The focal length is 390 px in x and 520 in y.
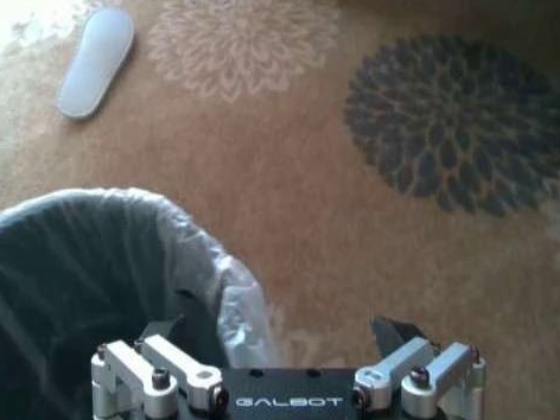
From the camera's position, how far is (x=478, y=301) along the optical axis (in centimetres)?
48.1

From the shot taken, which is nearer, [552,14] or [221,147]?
[221,147]

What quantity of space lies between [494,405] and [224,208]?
0.38m

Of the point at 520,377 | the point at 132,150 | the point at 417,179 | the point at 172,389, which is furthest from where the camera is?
the point at 132,150

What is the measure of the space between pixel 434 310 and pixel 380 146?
22.7cm

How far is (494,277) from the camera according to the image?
498 millimetres

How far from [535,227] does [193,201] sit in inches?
18.84

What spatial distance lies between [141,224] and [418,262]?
381 mm

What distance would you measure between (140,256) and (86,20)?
0.87 metres

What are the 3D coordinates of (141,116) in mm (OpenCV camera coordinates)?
(-264, -133, 717)

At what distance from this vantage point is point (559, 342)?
0.45m

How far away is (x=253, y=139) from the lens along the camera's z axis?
2.172ft

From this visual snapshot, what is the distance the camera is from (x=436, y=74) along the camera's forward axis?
71.7 cm

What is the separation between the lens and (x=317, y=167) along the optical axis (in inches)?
24.18

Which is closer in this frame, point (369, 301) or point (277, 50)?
point (369, 301)

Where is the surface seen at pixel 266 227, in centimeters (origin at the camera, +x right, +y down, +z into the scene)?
(-2.1, 1.9, 56.1)

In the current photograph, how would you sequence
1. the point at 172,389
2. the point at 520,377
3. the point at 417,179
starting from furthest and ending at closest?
the point at 417,179 > the point at 520,377 > the point at 172,389

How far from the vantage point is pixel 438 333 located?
0.46 metres

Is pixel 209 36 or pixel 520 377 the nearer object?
pixel 520 377

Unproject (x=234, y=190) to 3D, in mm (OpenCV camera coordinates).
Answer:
(-73, -23, 603)

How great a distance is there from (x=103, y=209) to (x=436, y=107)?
57.9 cm

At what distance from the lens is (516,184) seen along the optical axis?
57.1 centimetres

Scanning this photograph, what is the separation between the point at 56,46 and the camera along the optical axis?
878mm
